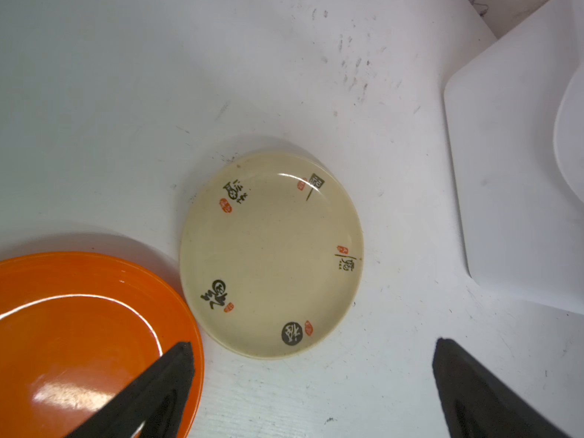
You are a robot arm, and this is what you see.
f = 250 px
Say someone nudges the white plastic bin at pixel (561, 105) straight toward the middle of the picture. Would it slide left or right? -> left
Suppose a camera move to centre the white plastic bin at pixel (561, 105) is too large. Which side of centre will the white plastic bin at pixel (561, 105) end up on, left or right? -> left
